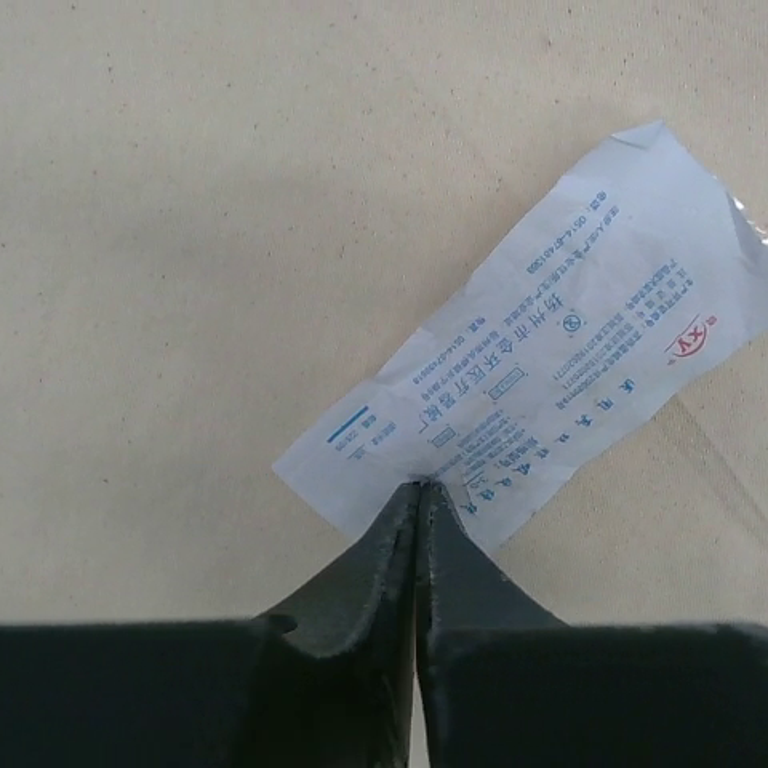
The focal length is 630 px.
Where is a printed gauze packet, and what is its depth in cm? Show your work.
Pixel: (634, 279)
Edges: (336, 525), (734, 200)
Size in pixels = sqrt((734 - 336)**2 + (525 - 200)**2) = 514 px
Physical size ~ 11.8 cm
Depth = focal length * physical size / size in pixels = 630 * 11.8 / 514 = 14.5 cm
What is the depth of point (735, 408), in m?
0.145
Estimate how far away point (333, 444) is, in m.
0.148
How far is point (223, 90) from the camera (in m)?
0.134
